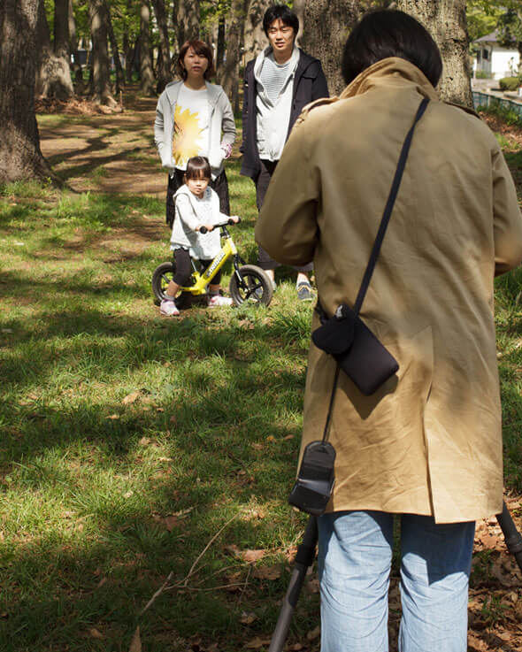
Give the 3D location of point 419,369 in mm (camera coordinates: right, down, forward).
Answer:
(424, 116, 2661)

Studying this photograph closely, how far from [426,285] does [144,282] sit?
251 inches

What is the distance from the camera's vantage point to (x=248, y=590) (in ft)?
13.5

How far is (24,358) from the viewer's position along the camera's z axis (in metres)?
6.70

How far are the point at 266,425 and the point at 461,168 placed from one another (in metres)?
3.17

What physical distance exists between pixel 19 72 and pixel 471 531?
11.6 meters

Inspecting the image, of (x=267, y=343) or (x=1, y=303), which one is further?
(x=1, y=303)

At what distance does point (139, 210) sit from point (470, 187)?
34.8ft

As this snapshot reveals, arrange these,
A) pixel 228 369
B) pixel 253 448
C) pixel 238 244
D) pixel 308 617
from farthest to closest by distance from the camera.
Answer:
pixel 238 244 → pixel 228 369 → pixel 253 448 → pixel 308 617

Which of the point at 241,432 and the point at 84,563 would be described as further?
the point at 241,432

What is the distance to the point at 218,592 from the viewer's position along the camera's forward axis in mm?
4086

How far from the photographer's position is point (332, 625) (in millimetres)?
2845

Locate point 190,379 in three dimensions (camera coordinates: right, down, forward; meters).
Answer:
(-0.44, 0.34, 6.27)

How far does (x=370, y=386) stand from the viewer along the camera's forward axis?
2.60 metres

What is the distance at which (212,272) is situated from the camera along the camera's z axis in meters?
7.88

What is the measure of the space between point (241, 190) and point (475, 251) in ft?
39.2

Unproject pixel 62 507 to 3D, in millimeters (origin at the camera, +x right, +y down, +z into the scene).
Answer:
(-928, 847, 4698)

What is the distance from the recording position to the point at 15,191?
42.7 feet

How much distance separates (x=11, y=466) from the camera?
16.7 ft

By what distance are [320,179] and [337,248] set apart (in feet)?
0.63

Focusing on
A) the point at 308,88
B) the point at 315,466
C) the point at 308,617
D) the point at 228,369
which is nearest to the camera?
the point at 315,466

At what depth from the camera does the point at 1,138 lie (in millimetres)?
13338

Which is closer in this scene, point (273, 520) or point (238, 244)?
point (273, 520)
